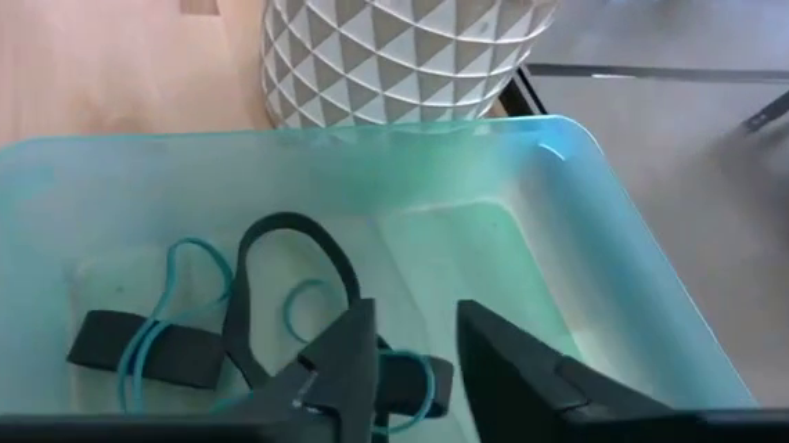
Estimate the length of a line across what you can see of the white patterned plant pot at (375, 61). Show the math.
True span: about 12.1 cm
Edge pixels: (263, 63), (518, 63)
Span in pixels = 518 - 263 = 255 px
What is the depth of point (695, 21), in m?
2.771
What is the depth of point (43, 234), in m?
0.159
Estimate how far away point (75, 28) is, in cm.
24.1
